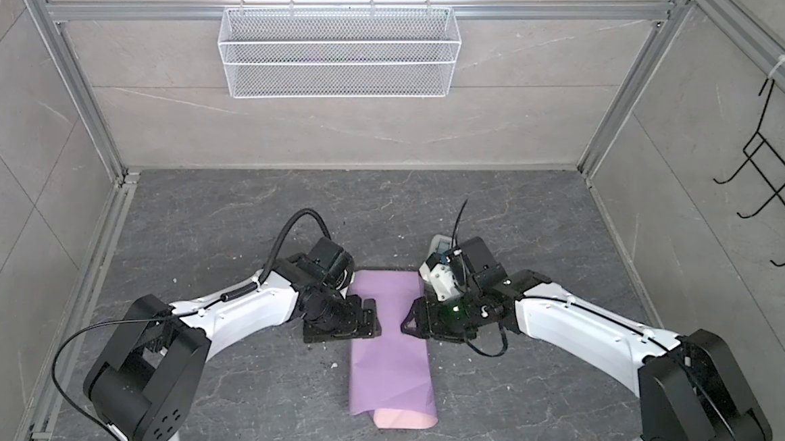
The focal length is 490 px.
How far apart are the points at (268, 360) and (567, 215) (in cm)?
75.7
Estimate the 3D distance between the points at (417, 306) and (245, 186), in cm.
56.3
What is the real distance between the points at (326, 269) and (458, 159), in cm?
64.6
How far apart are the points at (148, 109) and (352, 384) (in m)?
0.751
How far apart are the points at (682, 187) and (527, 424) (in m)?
0.552
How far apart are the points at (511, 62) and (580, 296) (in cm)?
50.7
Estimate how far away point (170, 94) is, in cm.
109.7
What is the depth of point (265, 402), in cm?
86.6
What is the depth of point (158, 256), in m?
1.069
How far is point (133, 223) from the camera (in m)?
1.128
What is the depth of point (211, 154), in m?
1.241
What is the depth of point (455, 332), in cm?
78.8
